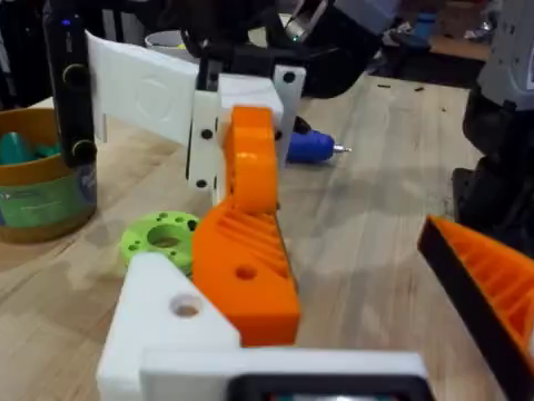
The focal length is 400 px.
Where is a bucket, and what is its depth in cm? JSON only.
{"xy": [32, 198], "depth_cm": 38.7}
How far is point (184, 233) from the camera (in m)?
0.418
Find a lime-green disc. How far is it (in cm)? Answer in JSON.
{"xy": [158, 233], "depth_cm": 42.3}
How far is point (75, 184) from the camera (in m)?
0.408
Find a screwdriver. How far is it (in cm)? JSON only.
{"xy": [314, 146], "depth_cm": 55.0}
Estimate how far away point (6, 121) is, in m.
0.459
